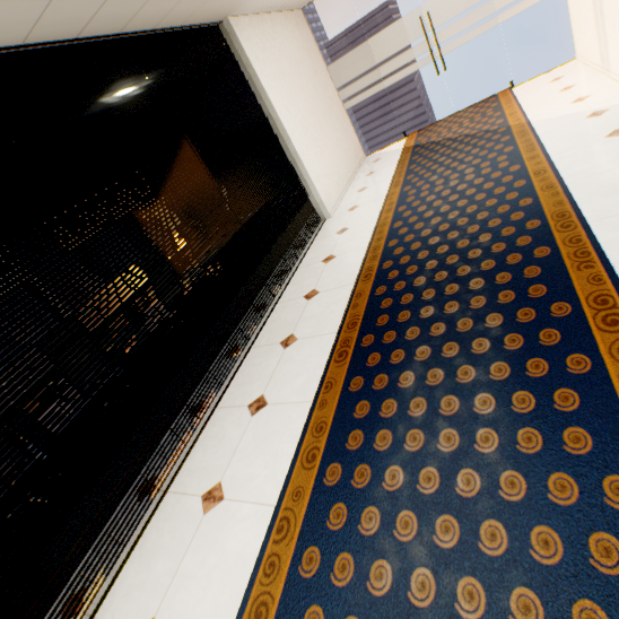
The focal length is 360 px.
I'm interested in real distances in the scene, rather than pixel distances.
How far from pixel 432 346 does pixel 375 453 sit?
853 millimetres

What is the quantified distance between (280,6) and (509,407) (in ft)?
21.4

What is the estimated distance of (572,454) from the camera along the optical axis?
1657 millimetres

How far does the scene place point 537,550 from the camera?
1463 millimetres

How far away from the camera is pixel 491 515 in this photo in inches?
63.7

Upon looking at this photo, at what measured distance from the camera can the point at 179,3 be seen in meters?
3.24

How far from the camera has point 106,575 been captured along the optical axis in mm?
2322

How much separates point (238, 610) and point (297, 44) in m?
7.50

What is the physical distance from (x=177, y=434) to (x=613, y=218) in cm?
366

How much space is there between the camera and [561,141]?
4.00 meters

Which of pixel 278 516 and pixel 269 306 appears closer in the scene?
pixel 278 516

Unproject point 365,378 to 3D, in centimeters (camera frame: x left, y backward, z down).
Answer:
(-39, -261, 48)

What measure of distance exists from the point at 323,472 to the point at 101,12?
3.64 m

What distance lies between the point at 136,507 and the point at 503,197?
4.25m

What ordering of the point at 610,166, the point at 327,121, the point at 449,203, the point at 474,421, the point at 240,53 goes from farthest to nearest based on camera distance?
the point at 327,121 > the point at 240,53 > the point at 449,203 > the point at 610,166 > the point at 474,421

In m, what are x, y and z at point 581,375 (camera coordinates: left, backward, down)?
(-1.35, -1.91, 0.32)

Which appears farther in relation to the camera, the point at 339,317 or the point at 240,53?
the point at 240,53

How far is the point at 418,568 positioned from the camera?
1592 millimetres

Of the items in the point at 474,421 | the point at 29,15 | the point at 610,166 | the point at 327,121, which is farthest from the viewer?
the point at 327,121

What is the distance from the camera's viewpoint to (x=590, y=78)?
506 cm

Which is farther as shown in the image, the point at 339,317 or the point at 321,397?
the point at 339,317

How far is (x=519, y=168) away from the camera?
156 inches

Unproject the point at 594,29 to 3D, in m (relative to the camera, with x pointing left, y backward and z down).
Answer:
(-3.75, -4.84, -3.71)
